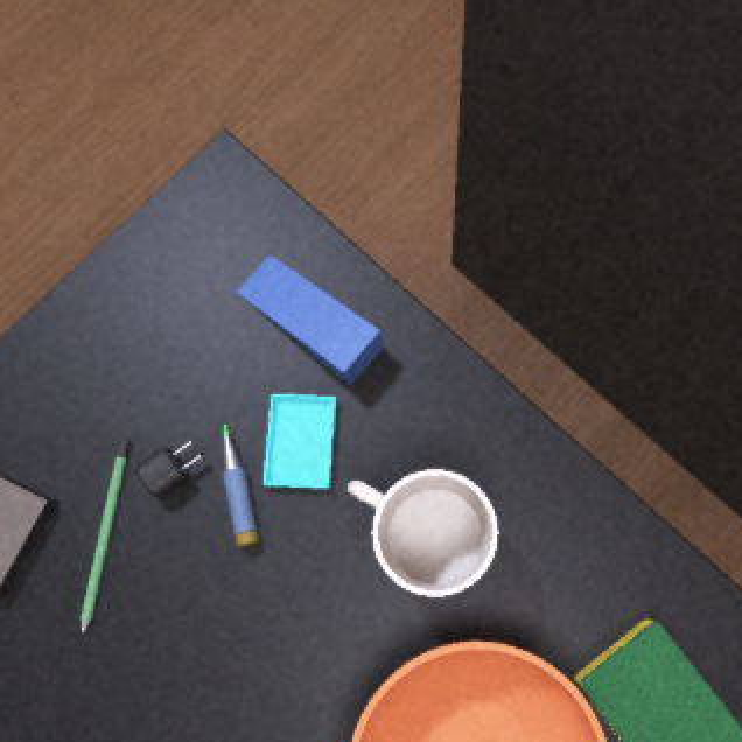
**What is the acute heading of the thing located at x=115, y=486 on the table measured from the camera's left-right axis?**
about 81°

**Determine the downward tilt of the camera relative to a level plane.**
about 75°

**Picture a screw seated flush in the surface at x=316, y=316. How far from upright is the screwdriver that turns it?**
about 19°

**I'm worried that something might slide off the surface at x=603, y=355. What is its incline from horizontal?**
about 90°

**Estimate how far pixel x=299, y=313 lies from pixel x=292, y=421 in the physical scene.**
about 8.2 cm

